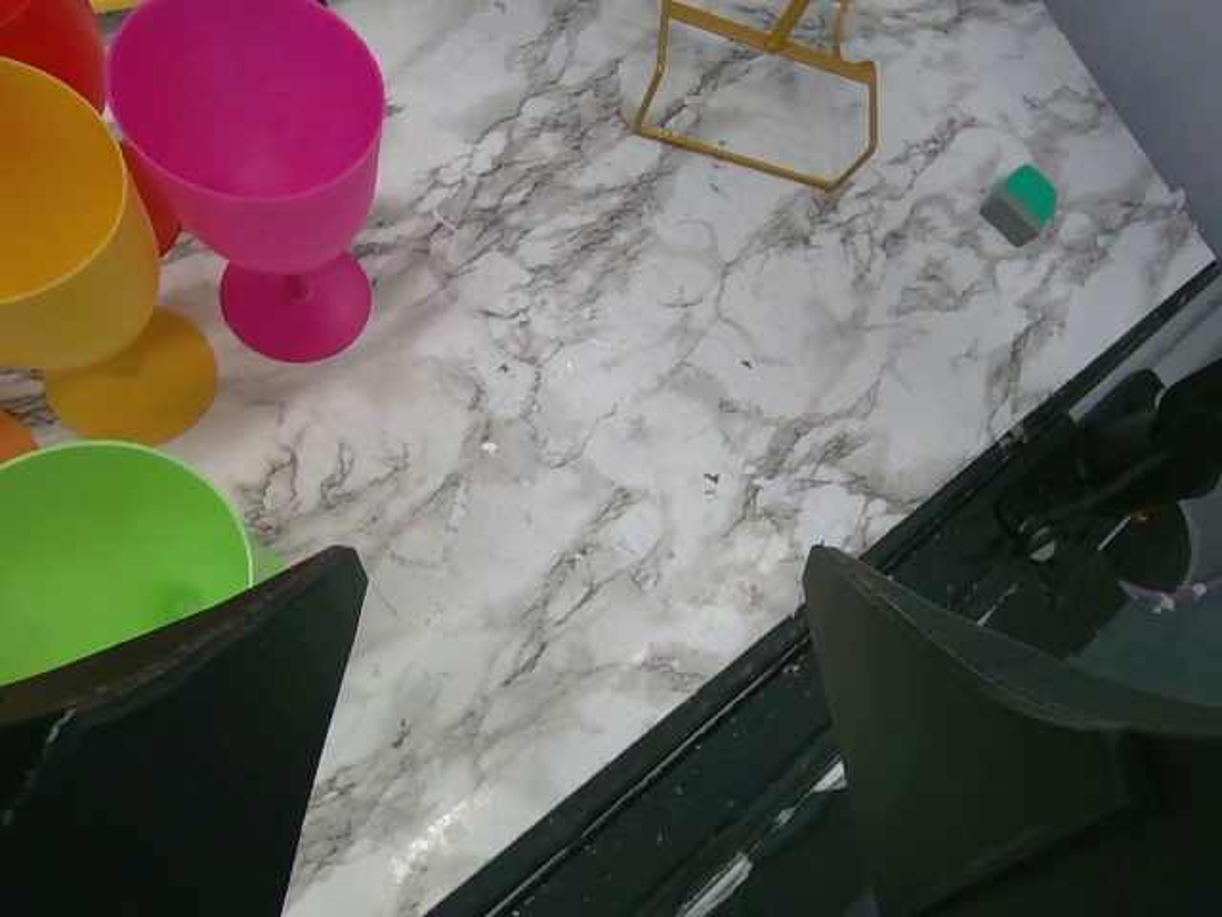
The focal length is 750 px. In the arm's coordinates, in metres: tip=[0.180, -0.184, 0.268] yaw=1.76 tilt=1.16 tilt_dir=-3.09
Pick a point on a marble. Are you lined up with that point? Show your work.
Marble: at (646, 371)
Where the gripper would land if lowered straight down: (455, 627)
Offset right in the image ≈ 0.104 m
Offset up in the image ≈ 0.152 m
Image right, in the arm's axes = (cos(yaw), sin(yaw)) = (cos(1.76), sin(1.76)) = (-0.188, 0.982)
Image up, in the arm's axes = (-sin(yaw), cos(yaw)) = (-0.982, -0.188)
Move = offset right × image right + offset up × image up = 0.104 × (-0.188, 0.982) + 0.152 × (-0.982, -0.188) = (-0.169, 0.074) m
New position = tip + move = (0.180, -0.184) + (-0.169, 0.074) = (0.011, -0.110) m
Distance to move = √((-0.169)² + 0.074²) = 0.184 m
Lined up (within 0.02 m)? 0.184 ≥ 0.02, so no
